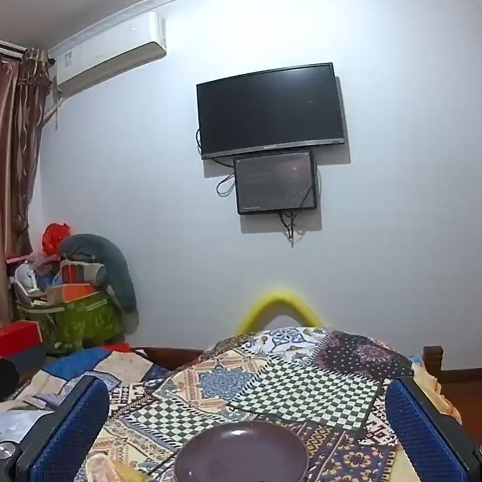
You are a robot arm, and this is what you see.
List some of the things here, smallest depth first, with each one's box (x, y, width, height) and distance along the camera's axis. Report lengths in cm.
black wall-mounted television: [197, 63, 148, 96]; 141.5 cm
white air conditioner: [56, 12, 110, 84]; 147.2 cm
green bag: [17, 291, 105, 64]; 161.2 cm
yellow curved tube: [236, 290, 87, 45]; 169.1 cm

